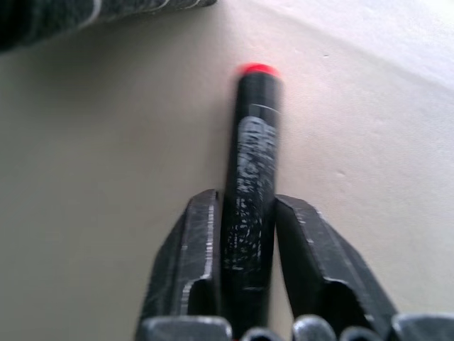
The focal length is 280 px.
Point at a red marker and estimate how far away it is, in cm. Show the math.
Pixel: (252, 163)
Edge pixels: (223, 200), (273, 203)
Size in the image = √((273 - 223)² + (203 - 200)²) = 50 px
True size ≈ 1.6 cm
Distance = focal length · true size / size in the image = 280 · 1.6 / 50 = 9.0 cm
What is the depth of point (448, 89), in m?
0.127
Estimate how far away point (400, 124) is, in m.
0.120
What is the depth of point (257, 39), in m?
0.124
